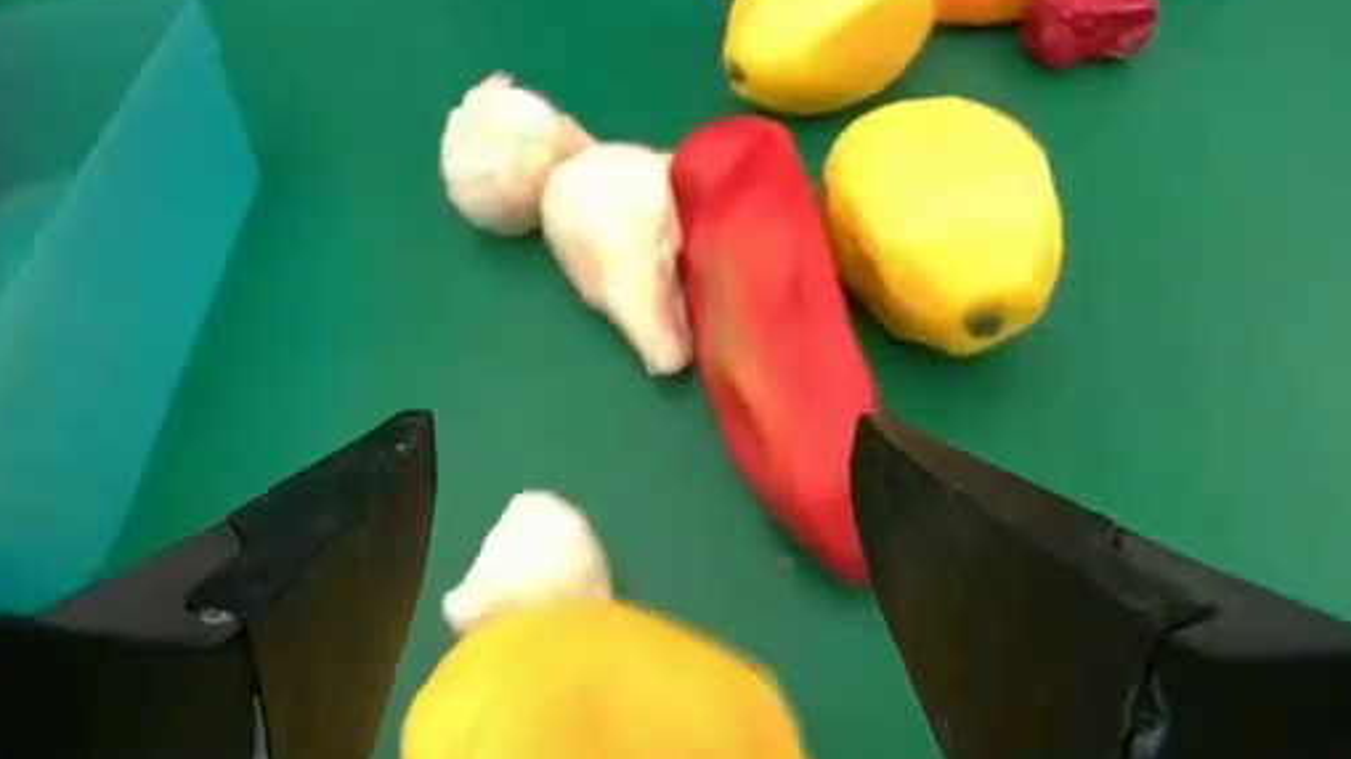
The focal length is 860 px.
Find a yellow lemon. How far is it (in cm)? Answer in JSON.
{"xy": [940, 184], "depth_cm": 19.0}
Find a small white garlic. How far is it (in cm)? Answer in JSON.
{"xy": [508, 136], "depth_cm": 23.8}
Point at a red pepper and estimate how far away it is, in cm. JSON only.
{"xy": [781, 359], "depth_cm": 18.0}
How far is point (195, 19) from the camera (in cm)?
25.1
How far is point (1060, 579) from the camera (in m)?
0.068
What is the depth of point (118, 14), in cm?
27.6
